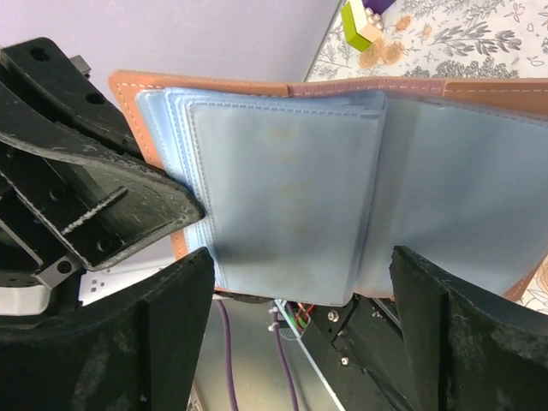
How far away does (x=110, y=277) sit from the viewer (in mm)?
480

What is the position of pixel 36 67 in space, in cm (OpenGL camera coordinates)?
(-10.3, 6.0, -17.0)

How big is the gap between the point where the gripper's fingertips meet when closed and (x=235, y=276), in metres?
0.029

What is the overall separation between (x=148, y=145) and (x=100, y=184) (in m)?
0.039

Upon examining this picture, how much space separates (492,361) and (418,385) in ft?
0.176

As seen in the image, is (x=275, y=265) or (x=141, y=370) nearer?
(x=141, y=370)

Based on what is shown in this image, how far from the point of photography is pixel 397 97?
0.326ft

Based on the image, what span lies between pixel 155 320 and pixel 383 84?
8.7cm

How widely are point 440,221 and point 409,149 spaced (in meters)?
0.032

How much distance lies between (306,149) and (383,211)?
1.47 inches

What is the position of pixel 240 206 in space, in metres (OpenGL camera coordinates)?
(-0.011, 0.000, -0.127)

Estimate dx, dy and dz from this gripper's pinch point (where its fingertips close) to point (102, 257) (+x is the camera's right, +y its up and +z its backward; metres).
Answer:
(-0.089, -0.004, -0.025)

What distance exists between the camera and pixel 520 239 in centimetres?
12.0

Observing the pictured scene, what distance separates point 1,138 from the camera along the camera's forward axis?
14.9cm

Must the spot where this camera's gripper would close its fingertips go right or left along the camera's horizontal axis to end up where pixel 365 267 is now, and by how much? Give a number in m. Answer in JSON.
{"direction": "right", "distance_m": 0.023}

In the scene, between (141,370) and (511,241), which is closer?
(141,370)

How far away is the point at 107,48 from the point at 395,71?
0.418m

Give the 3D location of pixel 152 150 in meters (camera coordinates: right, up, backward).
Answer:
(-0.041, 0.019, -0.130)

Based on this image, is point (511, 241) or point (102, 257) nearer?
point (511, 241)

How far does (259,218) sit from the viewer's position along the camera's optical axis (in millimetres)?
129

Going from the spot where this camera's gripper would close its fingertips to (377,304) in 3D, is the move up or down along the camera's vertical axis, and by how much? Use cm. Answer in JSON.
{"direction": "down", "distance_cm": 9.5}

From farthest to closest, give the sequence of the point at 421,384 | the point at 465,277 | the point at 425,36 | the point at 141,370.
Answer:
the point at 425,36
the point at 465,277
the point at 421,384
the point at 141,370

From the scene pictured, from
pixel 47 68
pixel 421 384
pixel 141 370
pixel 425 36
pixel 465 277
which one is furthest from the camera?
pixel 425 36

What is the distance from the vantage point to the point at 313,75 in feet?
1.993

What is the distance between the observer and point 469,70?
14.60 inches

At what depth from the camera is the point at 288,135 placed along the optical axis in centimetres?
10.4

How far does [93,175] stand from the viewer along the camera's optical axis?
0.155m
